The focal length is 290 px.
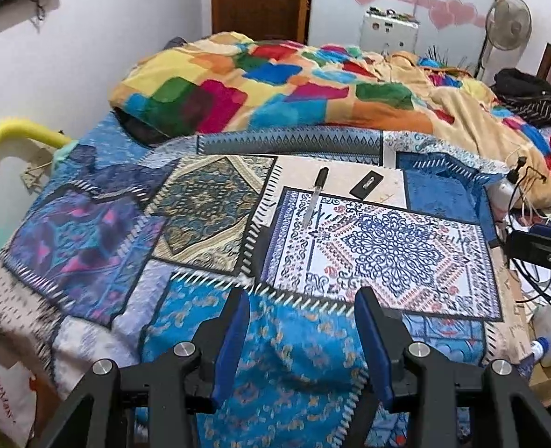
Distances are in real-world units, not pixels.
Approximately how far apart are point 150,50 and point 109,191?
1.72 m

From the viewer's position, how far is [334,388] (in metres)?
0.27

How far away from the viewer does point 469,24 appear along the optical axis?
4.649 ft

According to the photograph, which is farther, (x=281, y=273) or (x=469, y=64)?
(x=469, y=64)

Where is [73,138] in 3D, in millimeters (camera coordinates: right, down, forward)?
(-982, -399, 1084)

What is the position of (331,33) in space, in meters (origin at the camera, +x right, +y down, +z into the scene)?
(0.376, -1.384, 1.725)

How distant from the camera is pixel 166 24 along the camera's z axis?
5.412 feet

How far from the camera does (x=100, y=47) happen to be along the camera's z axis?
42.61 inches

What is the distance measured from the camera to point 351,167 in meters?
0.46

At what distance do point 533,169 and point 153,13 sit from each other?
220.4 cm

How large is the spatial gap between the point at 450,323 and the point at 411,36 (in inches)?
69.76

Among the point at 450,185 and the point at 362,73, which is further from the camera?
the point at 362,73

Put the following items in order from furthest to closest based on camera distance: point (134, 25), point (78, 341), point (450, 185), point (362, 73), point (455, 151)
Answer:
1. point (134, 25)
2. point (362, 73)
3. point (455, 151)
4. point (450, 185)
5. point (78, 341)

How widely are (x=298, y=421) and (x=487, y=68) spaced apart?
230.7 centimetres

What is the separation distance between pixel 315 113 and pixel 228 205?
0.28 m

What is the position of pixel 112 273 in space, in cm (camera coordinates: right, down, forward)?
(-21.3, 6.4, 32.6)

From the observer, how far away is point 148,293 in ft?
1.03

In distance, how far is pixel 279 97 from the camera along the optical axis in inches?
24.62

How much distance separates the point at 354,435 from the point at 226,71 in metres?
0.82

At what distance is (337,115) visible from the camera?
0.53 meters

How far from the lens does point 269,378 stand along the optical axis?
273 mm

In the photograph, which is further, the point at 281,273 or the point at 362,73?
the point at 362,73

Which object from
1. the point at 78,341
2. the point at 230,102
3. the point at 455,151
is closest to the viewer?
the point at 78,341
